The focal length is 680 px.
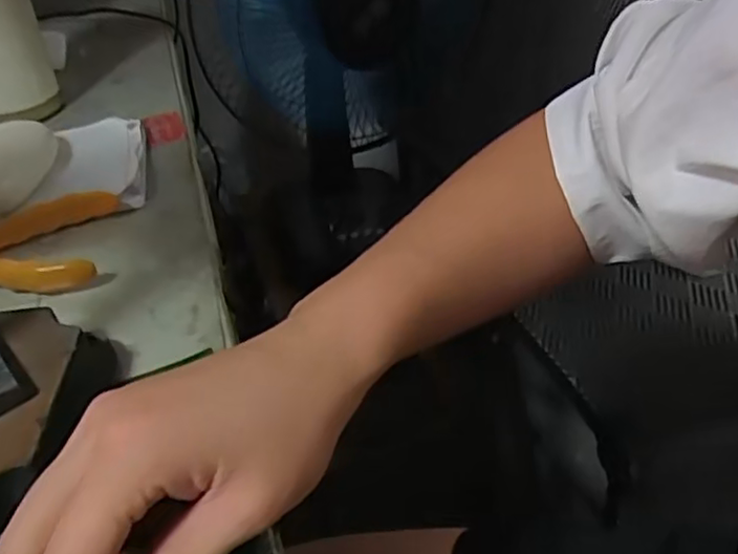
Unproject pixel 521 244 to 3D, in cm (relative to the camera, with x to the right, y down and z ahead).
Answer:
(7.1, -1.5, 31.8)

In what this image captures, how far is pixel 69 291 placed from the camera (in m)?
0.367

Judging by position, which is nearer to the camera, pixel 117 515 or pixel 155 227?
pixel 117 515

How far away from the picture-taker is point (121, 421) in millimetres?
203

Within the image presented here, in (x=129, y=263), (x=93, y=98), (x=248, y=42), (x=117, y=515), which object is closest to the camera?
(x=117, y=515)

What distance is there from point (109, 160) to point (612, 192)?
324mm

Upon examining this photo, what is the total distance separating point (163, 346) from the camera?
1.075ft

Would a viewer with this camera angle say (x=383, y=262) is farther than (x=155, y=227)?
No

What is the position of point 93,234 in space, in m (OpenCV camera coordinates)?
(-0.168, -0.026, 0.408)

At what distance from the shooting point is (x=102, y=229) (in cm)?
41.1

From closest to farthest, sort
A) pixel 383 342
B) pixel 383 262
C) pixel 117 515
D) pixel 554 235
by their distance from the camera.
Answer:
pixel 117 515 → pixel 383 342 → pixel 383 262 → pixel 554 235

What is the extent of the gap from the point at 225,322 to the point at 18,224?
0.524 ft

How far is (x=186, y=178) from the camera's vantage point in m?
0.447

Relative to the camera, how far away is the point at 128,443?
0.199m

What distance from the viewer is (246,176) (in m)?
1.186

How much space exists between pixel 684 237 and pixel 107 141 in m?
0.378

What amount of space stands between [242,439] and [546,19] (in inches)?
43.40

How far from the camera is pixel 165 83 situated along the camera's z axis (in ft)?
1.978

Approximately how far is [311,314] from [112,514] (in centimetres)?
9.8

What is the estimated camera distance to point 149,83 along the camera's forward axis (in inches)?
23.67

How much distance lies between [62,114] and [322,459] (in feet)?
1.420

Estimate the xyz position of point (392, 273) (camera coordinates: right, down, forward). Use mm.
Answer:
(9, -1, 268)

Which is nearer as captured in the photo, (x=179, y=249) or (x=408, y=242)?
(x=408, y=242)
